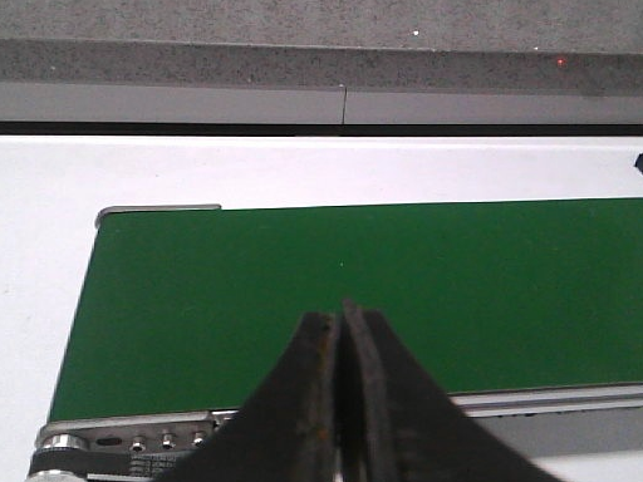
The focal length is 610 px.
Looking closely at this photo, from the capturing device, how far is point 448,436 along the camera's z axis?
75 millimetres

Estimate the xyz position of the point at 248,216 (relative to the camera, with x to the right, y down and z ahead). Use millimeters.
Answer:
(-49, -17, 415)

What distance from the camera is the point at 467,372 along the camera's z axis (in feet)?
1.09

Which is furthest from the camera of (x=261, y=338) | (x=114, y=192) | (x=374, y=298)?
(x=114, y=192)

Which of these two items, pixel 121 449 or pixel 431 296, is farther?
pixel 431 296

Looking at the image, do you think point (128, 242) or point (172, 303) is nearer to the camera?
point (172, 303)

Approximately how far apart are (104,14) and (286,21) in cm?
16.5

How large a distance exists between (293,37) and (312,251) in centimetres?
24.3

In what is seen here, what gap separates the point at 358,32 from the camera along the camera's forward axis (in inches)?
22.04

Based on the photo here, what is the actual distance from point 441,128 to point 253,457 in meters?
0.58

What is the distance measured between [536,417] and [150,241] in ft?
0.87

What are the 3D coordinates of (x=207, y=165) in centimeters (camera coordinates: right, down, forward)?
(-10.4, -7.0, 56.6)

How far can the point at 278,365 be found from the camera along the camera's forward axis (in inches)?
3.81

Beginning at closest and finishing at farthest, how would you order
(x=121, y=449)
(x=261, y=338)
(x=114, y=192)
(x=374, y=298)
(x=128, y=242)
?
(x=121, y=449) < (x=261, y=338) < (x=374, y=298) < (x=128, y=242) < (x=114, y=192)

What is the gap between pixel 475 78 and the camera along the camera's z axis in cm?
56.5

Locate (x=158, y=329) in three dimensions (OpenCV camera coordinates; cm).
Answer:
(-8.9, 4.9, 34.6)

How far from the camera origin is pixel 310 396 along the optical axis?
0.09 meters

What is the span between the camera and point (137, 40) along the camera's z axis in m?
0.53

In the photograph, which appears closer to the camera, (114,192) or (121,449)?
(121,449)

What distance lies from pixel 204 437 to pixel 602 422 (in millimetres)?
246

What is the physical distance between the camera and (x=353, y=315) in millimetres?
115

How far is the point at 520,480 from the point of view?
65 millimetres

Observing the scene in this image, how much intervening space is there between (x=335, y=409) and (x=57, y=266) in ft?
1.38
